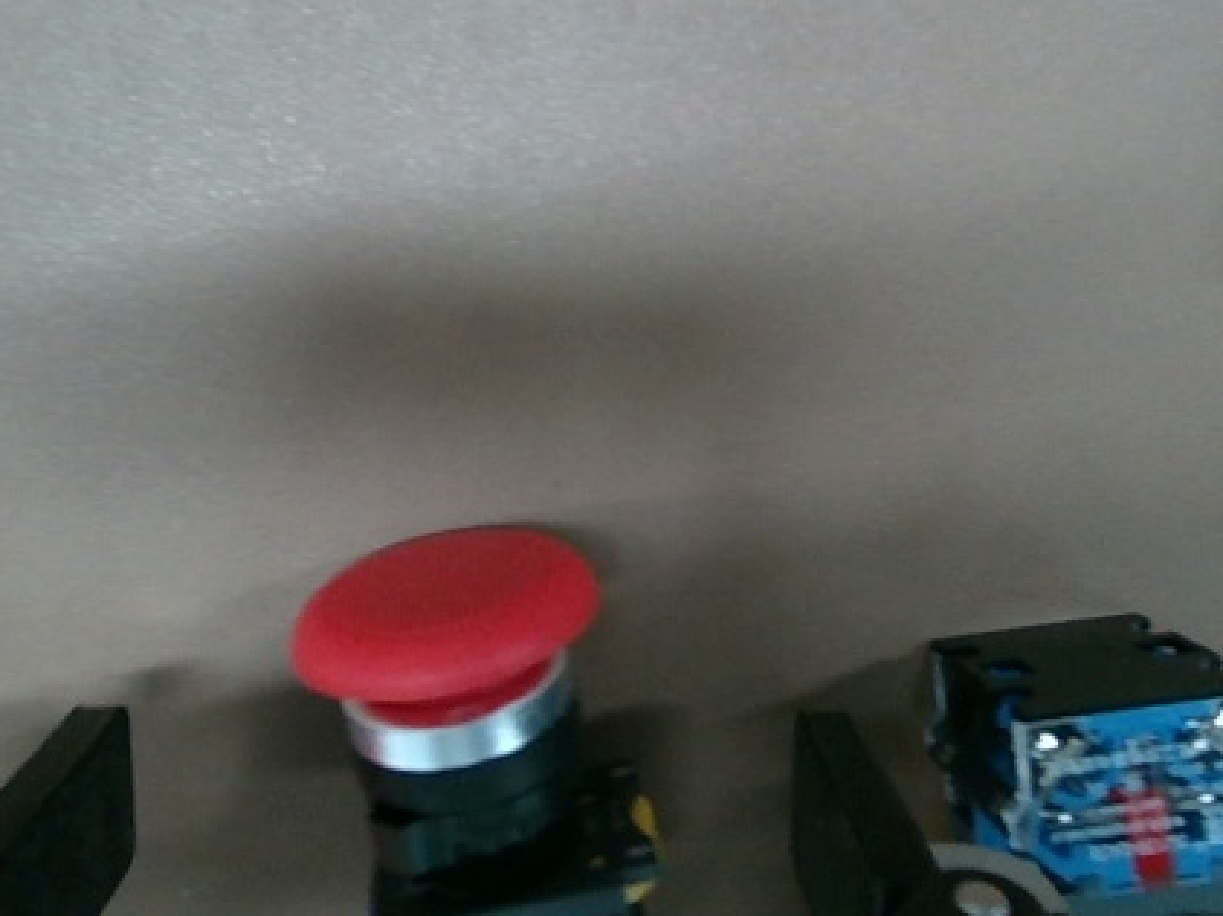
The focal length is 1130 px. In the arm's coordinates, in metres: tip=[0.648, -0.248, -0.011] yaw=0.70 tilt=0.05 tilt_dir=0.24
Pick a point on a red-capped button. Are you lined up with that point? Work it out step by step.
Red-capped button: pixel (447, 633)
Where the gripper would land: (466, 735)
Offset right in the image ≈ -0.001 m
Offset up in the image ≈ 0.023 m
Image right, in the arm's axes = (cos(yaw), sin(yaw)) = (cos(0.70), sin(0.70)) = (0.765, 0.644)
Image up, in the arm's axes = (-sin(yaw), cos(yaw)) = (-0.644, 0.765)
Move = offset right × image right + offset up × image up = -0.001 × (0.765, 0.644) + 0.023 × (-0.644, 0.765) = (-0.016, 0.017) m
New position = tip + move = (0.648, -0.248) + (-0.016, 0.017) = (0.632, -0.231) m
Length of the move = √((-0.016)² + 0.017²) = 0.023 m
Lined up (within 0.02 m)? 0.023 ≥ 0.02, so no
